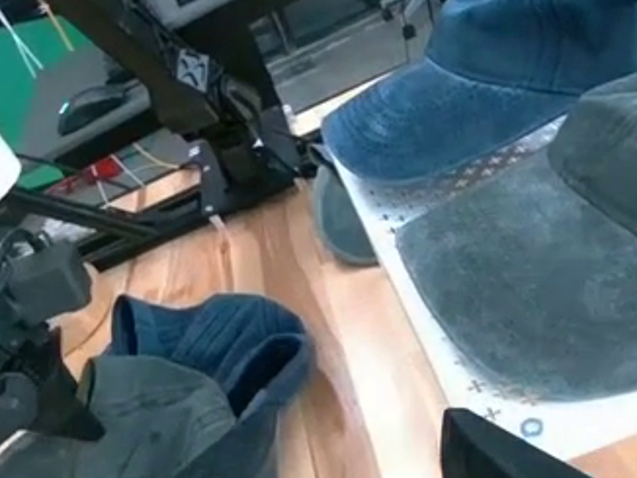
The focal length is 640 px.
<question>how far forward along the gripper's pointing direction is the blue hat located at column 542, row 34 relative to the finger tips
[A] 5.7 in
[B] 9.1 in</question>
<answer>B</answer>
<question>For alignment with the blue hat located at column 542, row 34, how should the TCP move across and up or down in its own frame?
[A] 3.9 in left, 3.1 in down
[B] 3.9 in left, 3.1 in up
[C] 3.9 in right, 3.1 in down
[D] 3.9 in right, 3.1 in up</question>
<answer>D</answer>
